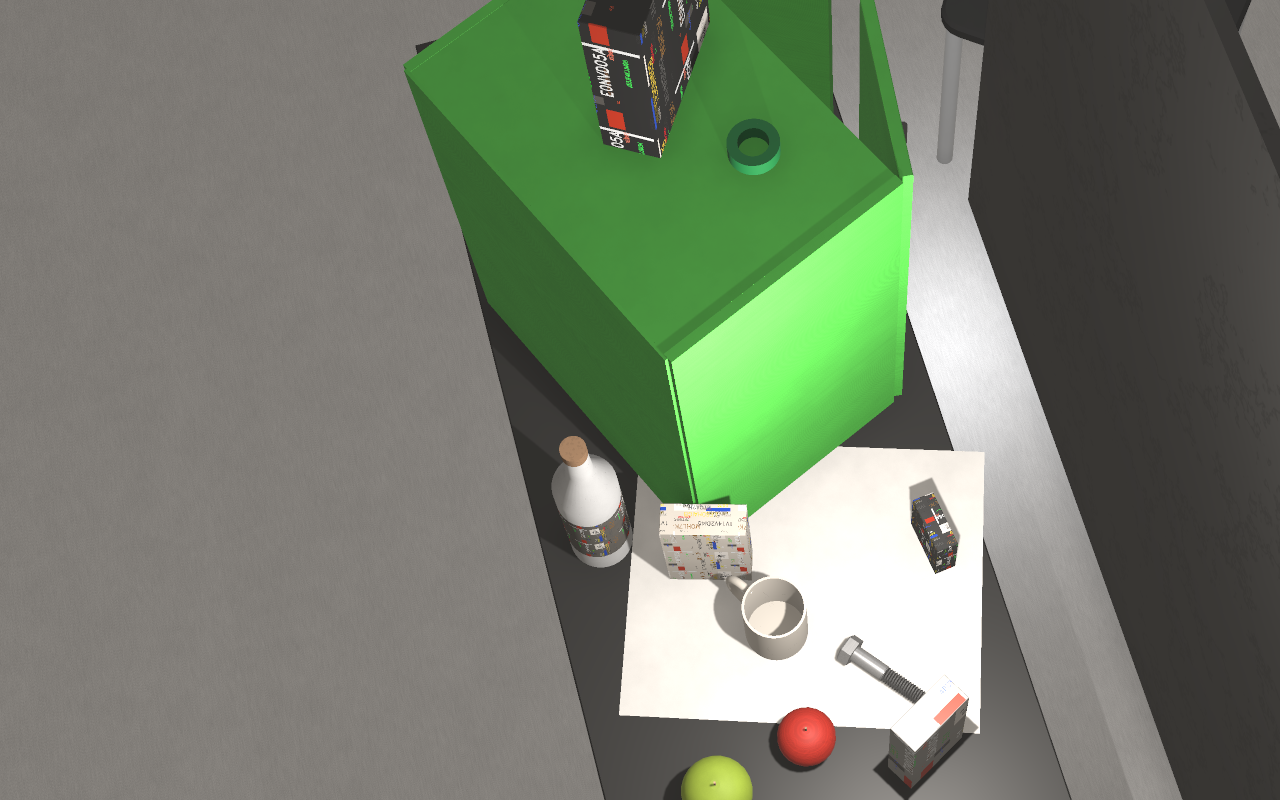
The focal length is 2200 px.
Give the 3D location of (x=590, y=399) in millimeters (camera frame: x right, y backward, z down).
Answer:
(-59, -2638, -1)

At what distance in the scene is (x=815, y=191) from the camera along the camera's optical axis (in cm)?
218.9

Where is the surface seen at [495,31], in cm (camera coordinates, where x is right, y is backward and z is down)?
(-15.0, -229.3, -38.4)

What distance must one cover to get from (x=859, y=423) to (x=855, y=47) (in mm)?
1463

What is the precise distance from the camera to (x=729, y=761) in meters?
2.497

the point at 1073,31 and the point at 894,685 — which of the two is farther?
the point at 1073,31

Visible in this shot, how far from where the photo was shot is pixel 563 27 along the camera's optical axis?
7.504ft

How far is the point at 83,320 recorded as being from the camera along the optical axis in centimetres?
390.9

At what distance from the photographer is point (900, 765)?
2.476 meters

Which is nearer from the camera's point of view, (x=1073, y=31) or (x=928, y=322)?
(x=1073, y=31)

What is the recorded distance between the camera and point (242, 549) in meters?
3.716

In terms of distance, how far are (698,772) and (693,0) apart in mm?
873

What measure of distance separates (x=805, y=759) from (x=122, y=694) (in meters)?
1.541

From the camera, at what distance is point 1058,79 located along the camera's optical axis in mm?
2965

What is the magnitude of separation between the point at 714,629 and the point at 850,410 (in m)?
0.307

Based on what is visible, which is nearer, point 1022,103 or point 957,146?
point 1022,103

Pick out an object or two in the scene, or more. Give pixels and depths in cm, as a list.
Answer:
- mug [772,615]: 261.6 cm
- bottle [591,505]: 248.1 cm

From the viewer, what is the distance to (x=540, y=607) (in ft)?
11.910
